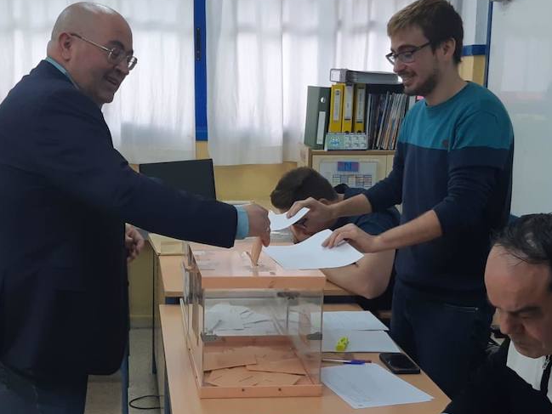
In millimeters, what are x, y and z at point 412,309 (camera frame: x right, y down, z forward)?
(373, 285, 2288)

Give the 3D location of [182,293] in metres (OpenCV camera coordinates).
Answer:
(-0.28, 0.26, 2.43)

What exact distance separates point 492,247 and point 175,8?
11.1 feet

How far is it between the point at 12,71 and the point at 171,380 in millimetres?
2899

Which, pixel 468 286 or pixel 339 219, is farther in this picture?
pixel 339 219

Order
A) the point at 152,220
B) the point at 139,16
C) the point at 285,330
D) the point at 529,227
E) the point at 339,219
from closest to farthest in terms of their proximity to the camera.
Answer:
the point at 529,227
the point at 152,220
the point at 285,330
the point at 339,219
the point at 139,16

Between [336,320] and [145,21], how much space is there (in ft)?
8.47

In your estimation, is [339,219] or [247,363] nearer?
[247,363]

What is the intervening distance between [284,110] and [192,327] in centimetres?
267

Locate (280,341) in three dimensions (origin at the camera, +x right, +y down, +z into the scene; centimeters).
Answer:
(1, 33, 201)

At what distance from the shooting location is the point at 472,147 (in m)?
2.07

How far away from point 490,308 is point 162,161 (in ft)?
8.43

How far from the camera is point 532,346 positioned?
1.36m

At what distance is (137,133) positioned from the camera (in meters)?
4.44

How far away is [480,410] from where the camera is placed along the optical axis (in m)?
1.54

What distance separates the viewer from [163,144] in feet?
14.7

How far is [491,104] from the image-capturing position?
2130 mm

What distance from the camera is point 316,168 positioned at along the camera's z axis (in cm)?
425

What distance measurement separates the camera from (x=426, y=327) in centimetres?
223

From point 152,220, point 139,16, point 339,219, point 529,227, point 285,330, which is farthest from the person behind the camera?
point 139,16

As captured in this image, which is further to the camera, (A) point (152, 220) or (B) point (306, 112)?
(B) point (306, 112)

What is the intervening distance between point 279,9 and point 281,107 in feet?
1.72

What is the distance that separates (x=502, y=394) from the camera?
155cm
